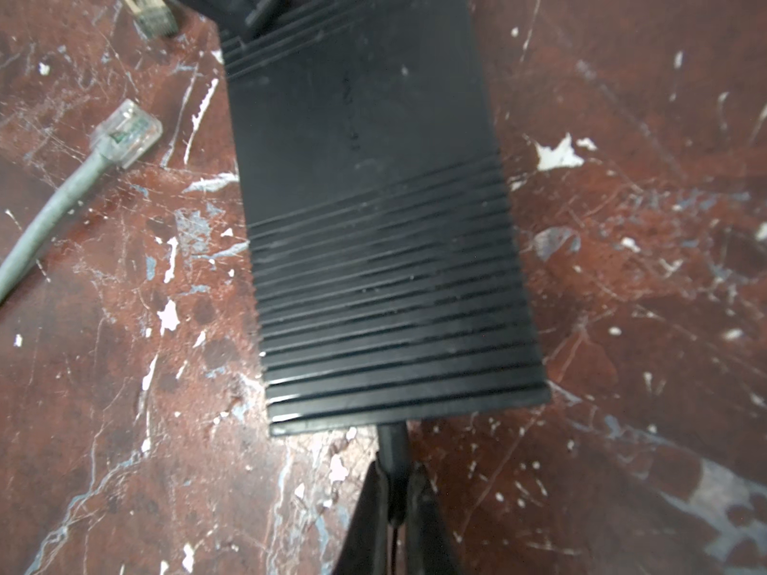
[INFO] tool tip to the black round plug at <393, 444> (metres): 0.015
